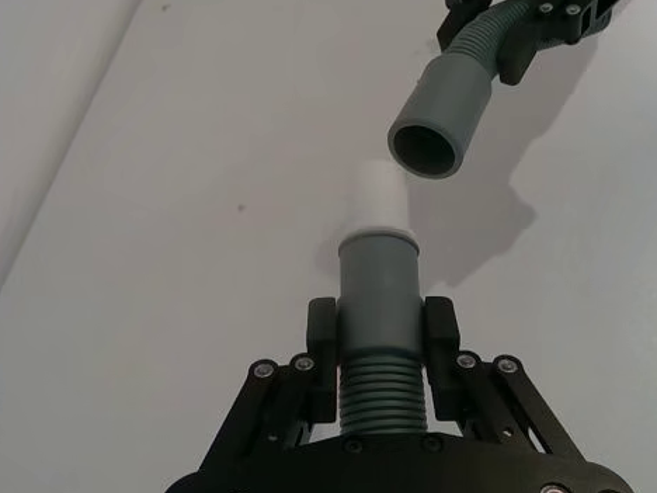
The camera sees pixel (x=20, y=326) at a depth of 34 cm.
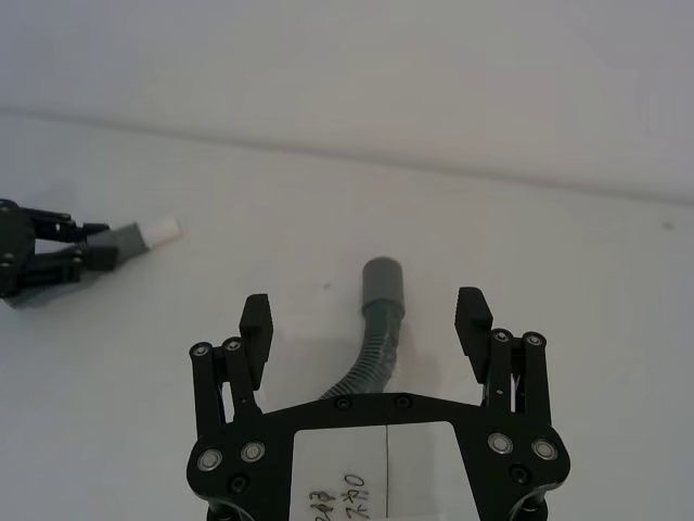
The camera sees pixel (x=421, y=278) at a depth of 32 cm.
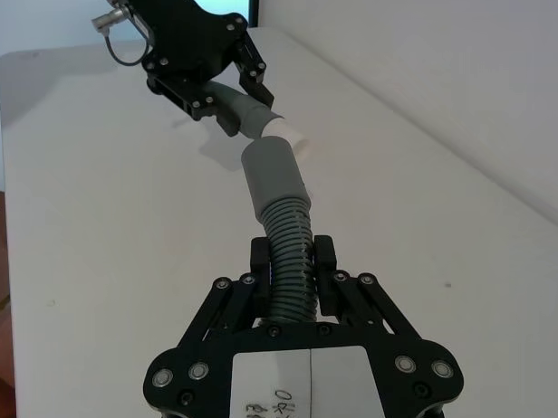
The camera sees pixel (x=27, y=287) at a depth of 29 cm.
